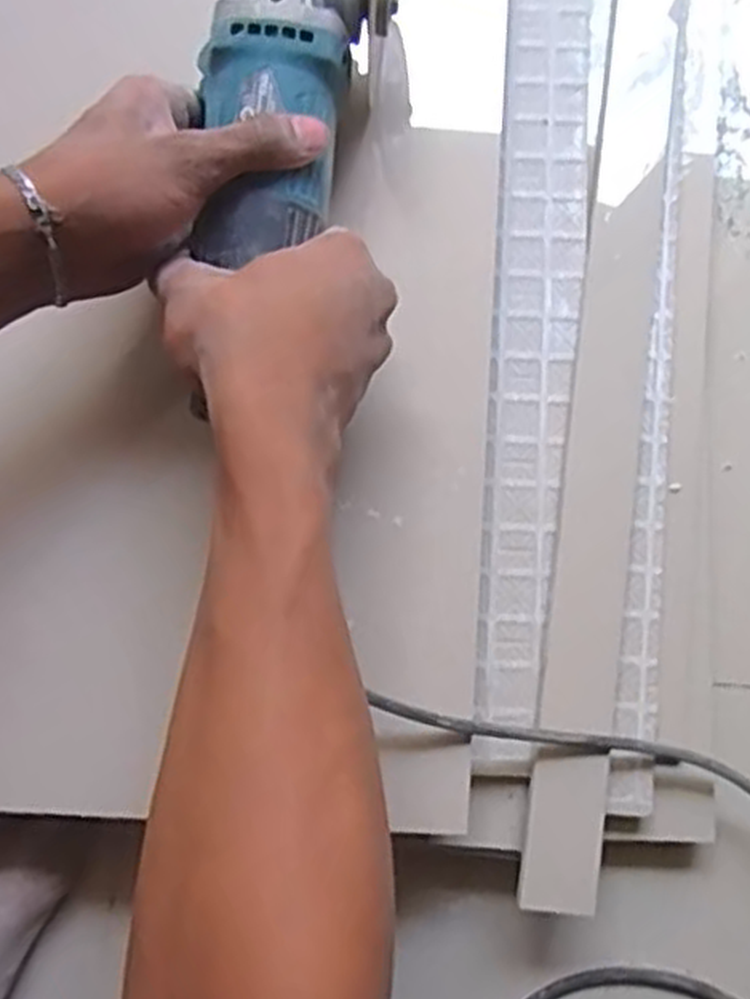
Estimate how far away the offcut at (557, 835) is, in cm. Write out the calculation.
Endpoints: (572, 756), (554, 913)
Real size ≈ 8.1 cm
Size in pixels = √((572 − 554)² + (913 − 756)²) = 158 px
Focal length ≈ 890 px
Depth = focal length × real size ÷ size in pixels = 890 × 8.1 ÷ 158 = 45.6 cm
